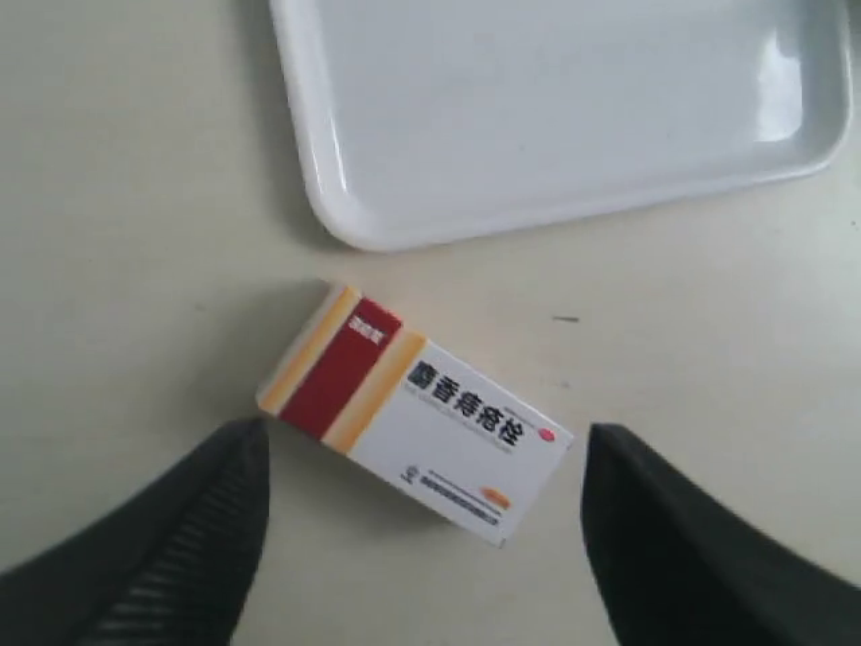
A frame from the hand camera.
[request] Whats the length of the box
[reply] I'd guess 5 in.
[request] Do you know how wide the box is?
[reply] The box: about 2 in.
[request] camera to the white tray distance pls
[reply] Depth: 11 in.
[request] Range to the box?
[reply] It's 10 in away.
